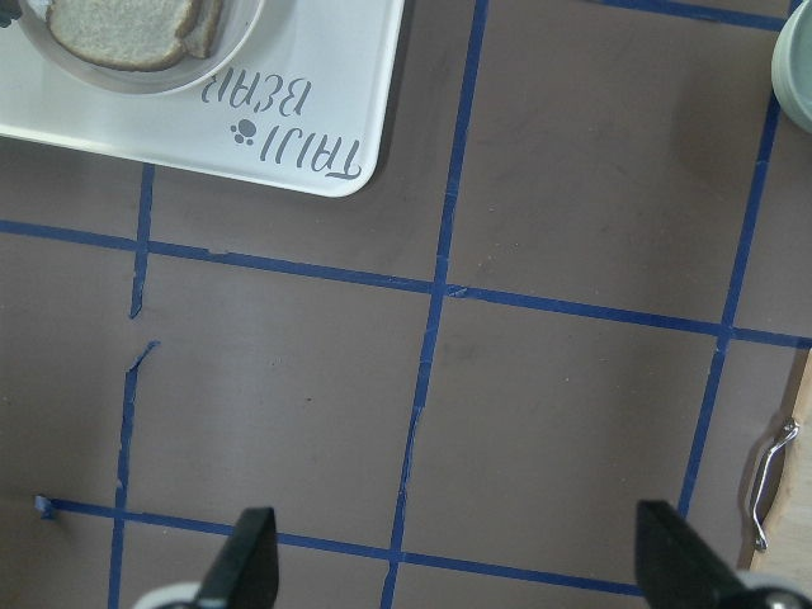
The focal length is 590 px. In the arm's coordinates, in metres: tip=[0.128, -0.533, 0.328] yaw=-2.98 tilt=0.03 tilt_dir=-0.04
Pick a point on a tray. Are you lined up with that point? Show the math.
Tray: pixel (288, 117)
Spot straight below the gripper: (436, 340)
Gap right in the image ≈ -0.115 m
Gap up in the image ≈ 0.181 m
Image right, in the arm's axes = (cos(yaw), sin(yaw)) = (cos(-2.98), sin(-2.98)) = (-0.987, -0.161)
Image up, in the arm's axes = (-sin(yaw), cos(yaw)) = (0.161, -0.987)
Move = gap right × image right + gap up × image up = -0.115 × (-0.987, -0.161) + 0.181 × (0.161, -0.987) = (0.143, -0.160) m
Target = tip + move = (0.128, -0.533) + (0.143, -0.160) = (0.271, -0.693) m
Distance to move = √(0.143² + (-0.160)²) = 0.215 m
Lined up (within 0.02 m)? 0.215 ≥ 0.02, so no
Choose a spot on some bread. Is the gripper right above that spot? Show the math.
Bread: pixel (119, 34)
Spot straight below the gripper: (436, 340)
Gap right in the image ≈ -0.227 m
Gap up in the image ≈ 0.234 m
Image right, in the arm's axes = (cos(yaw), sin(yaw)) = (cos(-2.98), sin(-2.98)) = (-0.987, -0.161)
Image up, in the arm's axes = (-sin(yaw), cos(yaw)) = (0.161, -0.987)
Move = gap right × image right + gap up × image up = -0.227 × (-0.987, -0.161) + 0.234 × (0.161, -0.987) = (0.262, -0.194) m
Target = tip + move = (0.128, -0.533) + (0.262, -0.194) = (0.390, -0.727) m
Distance to move = √(0.262² + (-0.194)²) = 0.326 m
Lined up (within 0.02 m)? 0.326 ≥ 0.02, so no
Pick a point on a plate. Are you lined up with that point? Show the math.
Plate: pixel (190, 76)
Spot straight below the gripper: (436, 340)
Gap right in the image ≈ -0.191 m
Gap up in the image ≈ 0.214 m
Image right, in the arm's axes = (cos(yaw), sin(yaw)) = (cos(-2.98), sin(-2.98)) = (-0.987, -0.161)
Image up, in the arm's axes = (-sin(yaw), cos(yaw)) = (0.161, -0.987)
Move = gap right × image right + gap up × image up = -0.191 × (-0.987, -0.161) + 0.214 × (0.161, -0.987) = (0.223, -0.180) m
Target = tip + move = (0.128, -0.533) + (0.223, -0.180) = (0.351, -0.713) m
Distance to move = √(0.223² + (-0.180)²) = 0.287 m
Lined up (within 0.02 m)? 0.287 ≥ 0.02, so no
